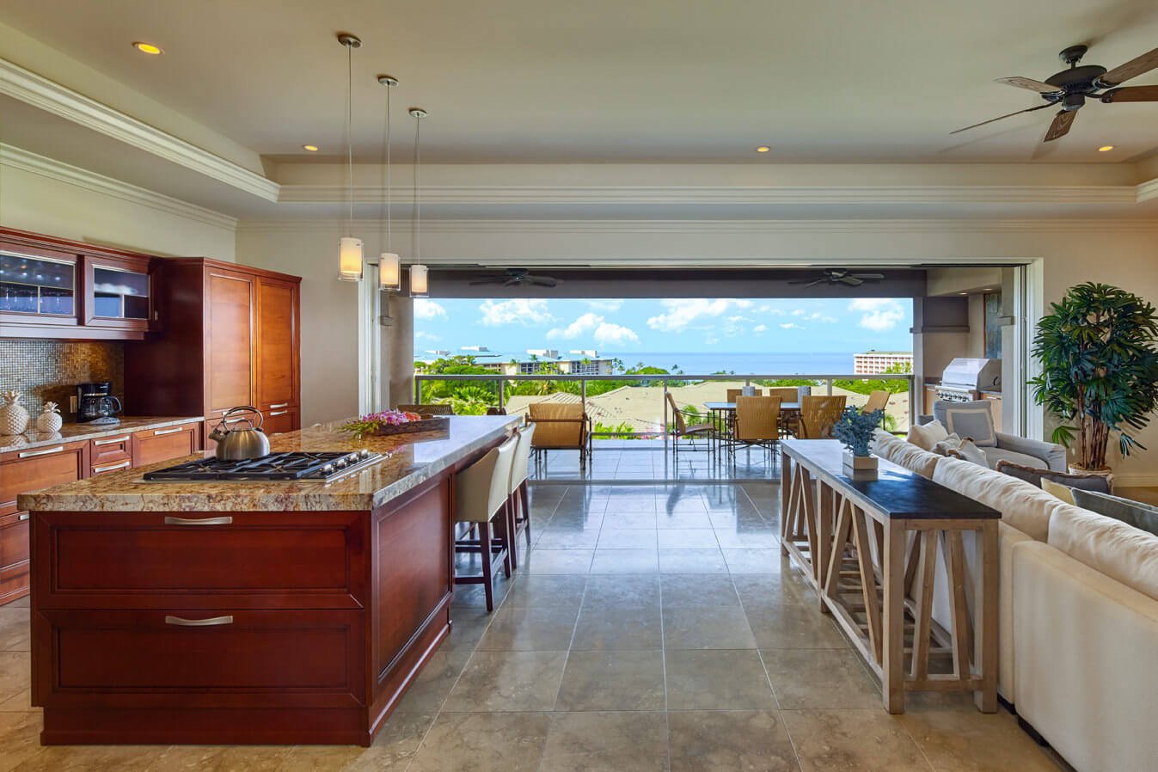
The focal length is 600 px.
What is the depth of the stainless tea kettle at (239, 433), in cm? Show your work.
Edges: (209, 436), (267, 437)
True size: about 20.7 cm
Size in the image = sqrt((267 - 209)^2 + (437 - 436)^2) = 58 px
Depth = focal length * true size / size in the image = 600 * 20.7 / 58 = 214.1 cm
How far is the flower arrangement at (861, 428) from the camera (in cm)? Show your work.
Edges: (875, 409), (857, 455)
True size: about 20.8 cm
Size in the image = sqrt((875 - 857)^2 + (455 - 409)^2) = 49 px
Depth = focal length * true size / size in the image = 600 * 20.8 / 49 = 254.7 cm
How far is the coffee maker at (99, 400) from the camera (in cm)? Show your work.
Edges: (76, 405), (122, 405)
True size: about 28.2 cm
Size in the image = 122 - 76 = 46 px
Depth = focal length * true size / size in the image = 600 * 28.2 / 46 = 367.8 cm
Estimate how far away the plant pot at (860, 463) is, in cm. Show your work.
Edges: (842, 460), (878, 461)
True size: about 14.9 cm
Size in the image = sqrt((878 - 842)^2 + (461 - 460)^2) = 36 px
Depth = focal length * true size / size in the image = 600 * 14.9 / 36 = 248.3 cm
